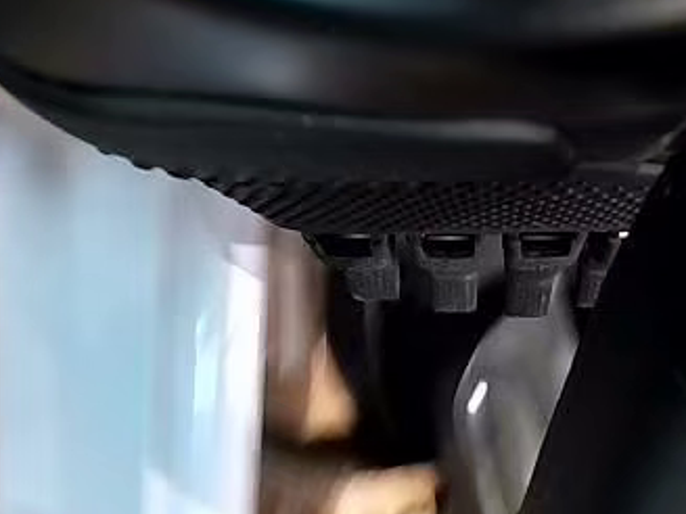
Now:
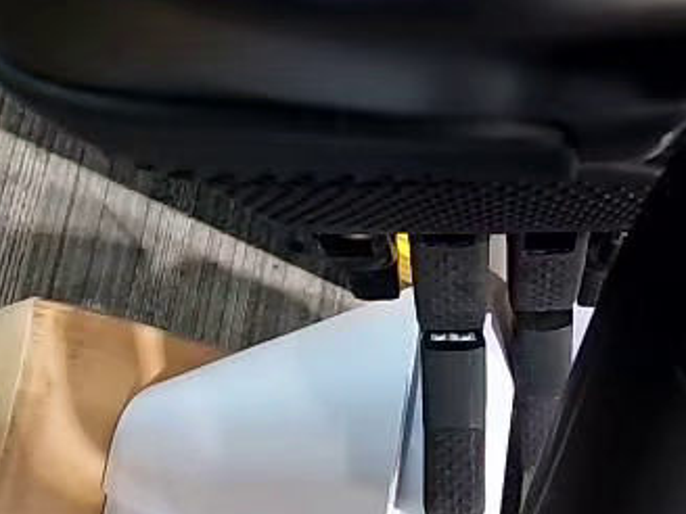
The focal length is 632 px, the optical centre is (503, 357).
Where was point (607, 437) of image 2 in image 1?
on the gripper
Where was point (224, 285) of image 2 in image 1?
out of view
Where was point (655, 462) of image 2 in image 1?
on the gripper
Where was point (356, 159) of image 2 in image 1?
on the gripper
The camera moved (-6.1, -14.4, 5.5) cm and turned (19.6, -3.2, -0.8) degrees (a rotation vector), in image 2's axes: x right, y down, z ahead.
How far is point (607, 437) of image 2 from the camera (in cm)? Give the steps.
Same point in image 1: it moves with the camera, so can't triangulate
Depth ≈ 6.3 cm
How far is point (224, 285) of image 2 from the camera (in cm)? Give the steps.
Same point in image 1: out of view, so can't triangulate
Depth ≈ 62.9 cm
